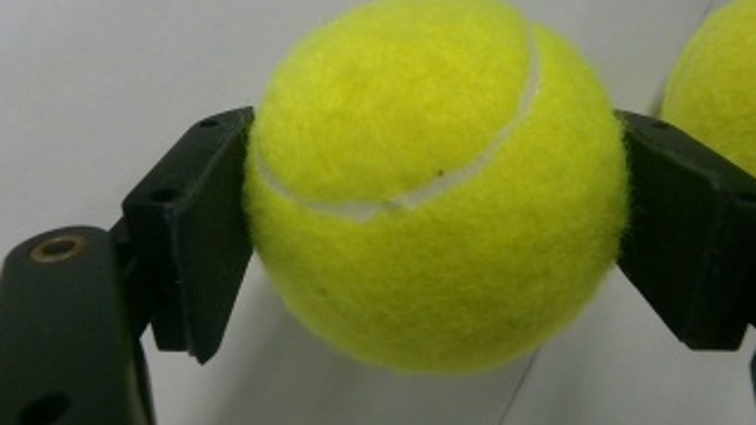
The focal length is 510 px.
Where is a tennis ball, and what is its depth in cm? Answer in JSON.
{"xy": [438, 175], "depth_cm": 7.4}
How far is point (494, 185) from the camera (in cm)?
7.3
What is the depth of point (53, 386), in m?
0.050
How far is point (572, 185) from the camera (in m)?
0.077
